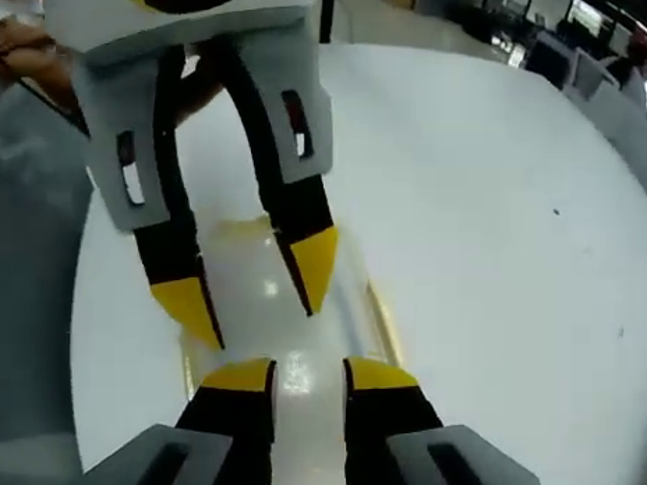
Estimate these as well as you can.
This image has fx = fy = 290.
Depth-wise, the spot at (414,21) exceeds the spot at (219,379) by 302.3 cm.
